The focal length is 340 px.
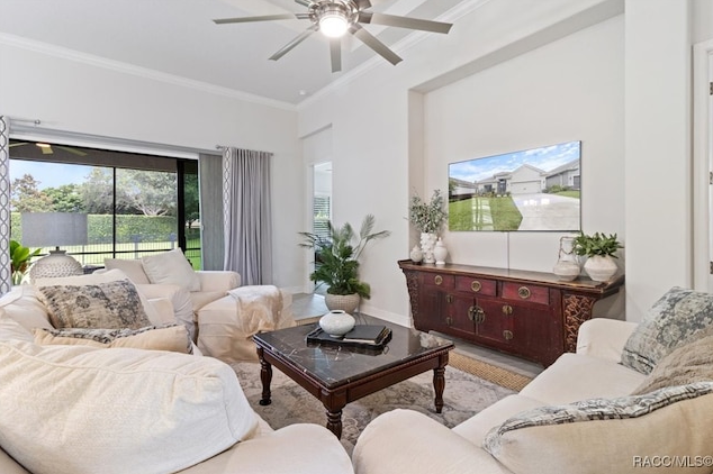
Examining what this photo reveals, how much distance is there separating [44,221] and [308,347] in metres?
3.36

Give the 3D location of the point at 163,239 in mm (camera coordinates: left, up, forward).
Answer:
(2793, -40, 4957)

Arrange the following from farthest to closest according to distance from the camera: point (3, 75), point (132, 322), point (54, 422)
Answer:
point (3, 75)
point (132, 322)
point (54, 422)

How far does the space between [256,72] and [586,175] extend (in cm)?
396

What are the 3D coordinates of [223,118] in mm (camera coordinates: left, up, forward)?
(1969, 1753, 5053)

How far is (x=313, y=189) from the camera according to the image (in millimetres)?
5868

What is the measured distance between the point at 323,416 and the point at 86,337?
1.37 meters

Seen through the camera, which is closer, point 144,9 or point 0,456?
point 0,456

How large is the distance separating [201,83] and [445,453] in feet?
17.5

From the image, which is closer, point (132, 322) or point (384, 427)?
point (384, 427)

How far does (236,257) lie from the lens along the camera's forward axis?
5095 millimetres

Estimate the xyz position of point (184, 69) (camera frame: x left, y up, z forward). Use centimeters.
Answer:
(218, 214, 434)

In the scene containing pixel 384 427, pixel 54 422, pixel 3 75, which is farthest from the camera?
pixel 3 75

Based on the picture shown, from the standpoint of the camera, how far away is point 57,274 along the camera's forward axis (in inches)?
112

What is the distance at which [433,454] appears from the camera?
0.82 meters

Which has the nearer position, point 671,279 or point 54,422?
point 54,422

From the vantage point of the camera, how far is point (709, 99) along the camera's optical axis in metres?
2.10

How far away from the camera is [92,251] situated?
447 centimetres

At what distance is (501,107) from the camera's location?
3355 millimetres

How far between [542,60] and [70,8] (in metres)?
4.35

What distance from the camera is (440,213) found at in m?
3.84

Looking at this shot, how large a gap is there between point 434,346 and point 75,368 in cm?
167

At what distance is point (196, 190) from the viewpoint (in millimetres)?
5173
